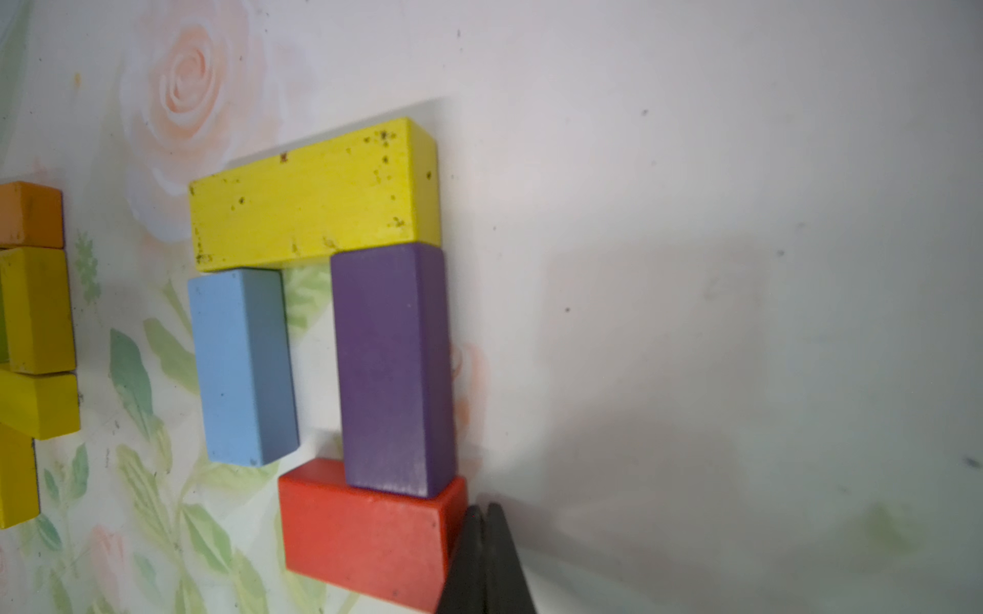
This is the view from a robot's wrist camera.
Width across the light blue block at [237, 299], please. 3.2 cm.
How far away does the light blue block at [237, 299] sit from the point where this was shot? 11.2 cm.
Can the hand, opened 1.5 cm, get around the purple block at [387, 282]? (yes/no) No.
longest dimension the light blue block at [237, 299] 6.1 cm.
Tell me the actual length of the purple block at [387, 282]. 6.2 cm.
